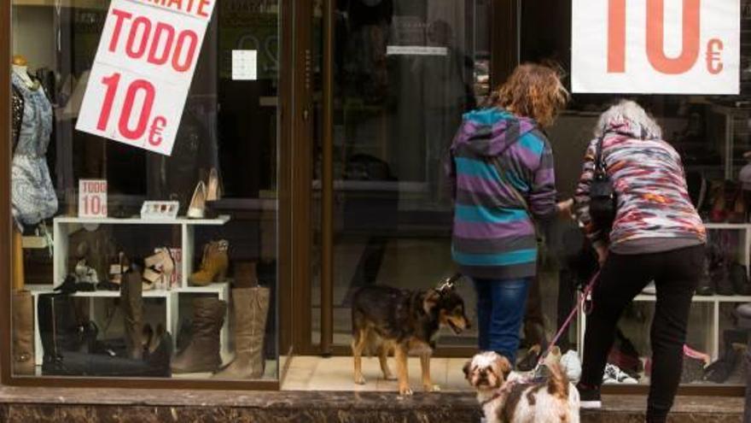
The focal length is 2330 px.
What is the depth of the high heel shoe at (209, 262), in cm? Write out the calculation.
Edges: (224, 239), (202, 286)
True size parallel to the image plane ≈ 25.7 cm
Apparent size = √((224 − 202)² + (286 − 239)²) = 52 px
Depth = focal length × true size ÷ apparent size = 2330 × 25.7 ÷ 52 = 1151.6 cm
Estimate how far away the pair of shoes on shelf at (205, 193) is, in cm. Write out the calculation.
Edges: (215, 168), (196, 218)
True size parallel to the image plane ≈ 26.6 cm
Apparent size = √((215 − 196)² + (218 − 168)²) = 53 px
Depth = focal length × true size ÷ apparent size = 2330 × 26.6 ÷ 53 = 1169.4 cm
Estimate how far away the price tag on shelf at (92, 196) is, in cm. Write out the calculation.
Edges: (92, 179), (92, 217)
True size parallel to the image plane ≈ 19.0 cm
Apparent size = 217 − 179 = 38 px
Depth = focal length × true size ÷ apparent size = 2330 × 19.0 ÷ 38 = 1165.0 cm
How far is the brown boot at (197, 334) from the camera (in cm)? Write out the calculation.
Edges: (202, 295), (195, 373)
True size parallel to the image plane ≈ 38.2 cm
Apparent size = √((202 − 195)² + (373 − 295)²) = 78 px
Depth = focal length × true size ÷ apparent size = 2330 × 38.2 ÷ 78 = 1141.1 cm
